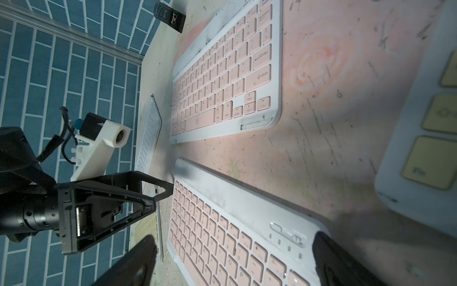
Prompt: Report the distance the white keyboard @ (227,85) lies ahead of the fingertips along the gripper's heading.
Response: 0.132 m

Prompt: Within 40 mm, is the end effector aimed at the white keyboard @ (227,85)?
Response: no

